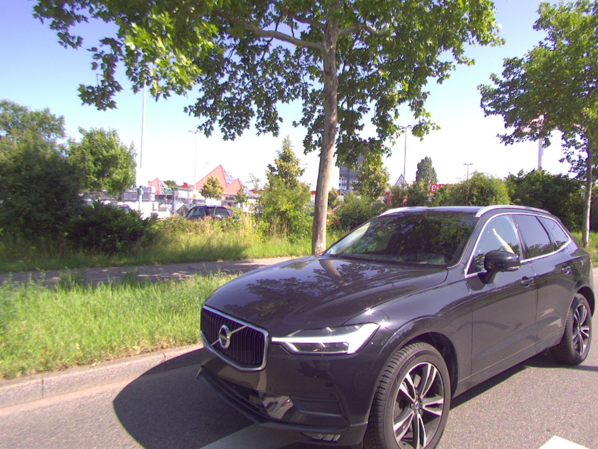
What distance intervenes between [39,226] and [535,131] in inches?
780

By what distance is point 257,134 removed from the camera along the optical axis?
9.69m

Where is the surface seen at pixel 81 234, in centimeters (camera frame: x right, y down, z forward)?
(-637, 29, 1218)

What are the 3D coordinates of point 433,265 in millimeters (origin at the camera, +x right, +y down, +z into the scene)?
(1462, 426, 4313)

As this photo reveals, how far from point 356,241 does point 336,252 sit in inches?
14.4

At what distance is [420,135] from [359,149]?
1.53 metres

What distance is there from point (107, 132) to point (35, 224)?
22054 millimetres

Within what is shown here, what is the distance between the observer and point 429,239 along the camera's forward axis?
459 cm

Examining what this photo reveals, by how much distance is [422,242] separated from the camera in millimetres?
4481

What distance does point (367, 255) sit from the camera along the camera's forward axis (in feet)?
12.6

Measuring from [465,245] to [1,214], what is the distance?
12.0 m

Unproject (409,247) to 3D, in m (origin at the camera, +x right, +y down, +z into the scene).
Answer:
(1.28, 0.25, 4.63)

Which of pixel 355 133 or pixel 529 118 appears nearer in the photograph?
pixel 355 133

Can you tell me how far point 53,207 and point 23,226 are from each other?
0.85 meters

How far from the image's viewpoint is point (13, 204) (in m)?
11.1

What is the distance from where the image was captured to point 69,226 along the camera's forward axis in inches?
497

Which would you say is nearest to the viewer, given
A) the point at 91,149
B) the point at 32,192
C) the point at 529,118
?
the point at 32,192

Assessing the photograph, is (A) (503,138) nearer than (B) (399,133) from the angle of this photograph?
No

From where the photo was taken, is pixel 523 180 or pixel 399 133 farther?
pixel 523 180

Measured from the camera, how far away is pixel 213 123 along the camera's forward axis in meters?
9.12

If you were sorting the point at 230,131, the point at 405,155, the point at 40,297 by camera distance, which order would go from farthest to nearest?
the point at 405,155, the point at 230,131, the point at 40,297

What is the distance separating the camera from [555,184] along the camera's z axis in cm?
2843

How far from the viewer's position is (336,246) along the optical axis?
4256 mm
